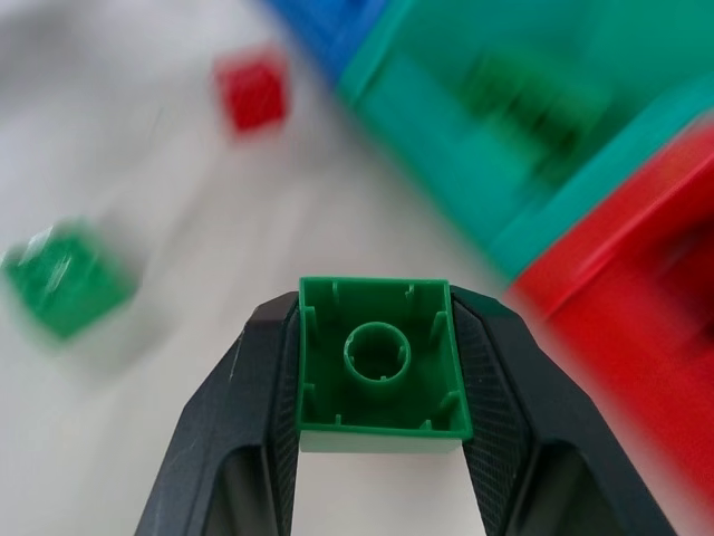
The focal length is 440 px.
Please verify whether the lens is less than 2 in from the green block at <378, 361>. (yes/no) no
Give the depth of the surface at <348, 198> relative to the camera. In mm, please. 203 mm
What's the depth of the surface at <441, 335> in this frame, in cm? 8.9 cm
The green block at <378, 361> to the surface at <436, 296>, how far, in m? 0.019 m
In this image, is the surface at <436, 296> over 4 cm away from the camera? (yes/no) yes
